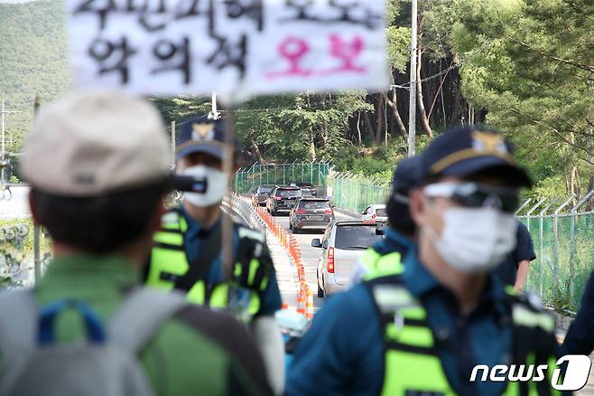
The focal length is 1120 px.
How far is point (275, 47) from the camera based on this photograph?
401 centimetres

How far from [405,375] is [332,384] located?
204mm

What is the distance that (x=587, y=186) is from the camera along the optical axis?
1768 inches

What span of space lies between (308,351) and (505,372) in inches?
21.9

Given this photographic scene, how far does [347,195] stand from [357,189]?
4.84m

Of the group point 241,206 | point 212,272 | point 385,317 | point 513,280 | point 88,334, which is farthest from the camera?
point 241,206

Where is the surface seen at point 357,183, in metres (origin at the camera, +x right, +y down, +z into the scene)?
(3.51, -0.81, 64.62)

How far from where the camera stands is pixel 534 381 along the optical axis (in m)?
3.27

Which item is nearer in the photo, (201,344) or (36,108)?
(201,344)

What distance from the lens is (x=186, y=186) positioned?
4.36m

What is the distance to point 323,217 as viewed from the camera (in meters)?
46.5

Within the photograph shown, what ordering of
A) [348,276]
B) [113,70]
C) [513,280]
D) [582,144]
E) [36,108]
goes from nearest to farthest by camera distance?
1. [113,70]
2. [36,108]
3. [513,280]
4. [348,276]
5. [582,144]

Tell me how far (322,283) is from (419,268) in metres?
17.3

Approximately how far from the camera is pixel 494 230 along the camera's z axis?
3184 mm

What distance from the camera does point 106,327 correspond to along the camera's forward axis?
2.08 m

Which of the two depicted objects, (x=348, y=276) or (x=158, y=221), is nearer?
(x=158, y=221)

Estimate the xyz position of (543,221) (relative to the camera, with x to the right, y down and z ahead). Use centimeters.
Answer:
(445, 41, 2023)

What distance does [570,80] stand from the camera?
95.0 ft

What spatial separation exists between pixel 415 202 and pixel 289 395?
0.68 metres

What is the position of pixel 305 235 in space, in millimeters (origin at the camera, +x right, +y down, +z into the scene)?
(353, 1543, 46250)

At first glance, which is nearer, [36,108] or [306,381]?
[306,381]

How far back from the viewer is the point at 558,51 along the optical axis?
27.5 m

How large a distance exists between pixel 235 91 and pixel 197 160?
4.53 ft
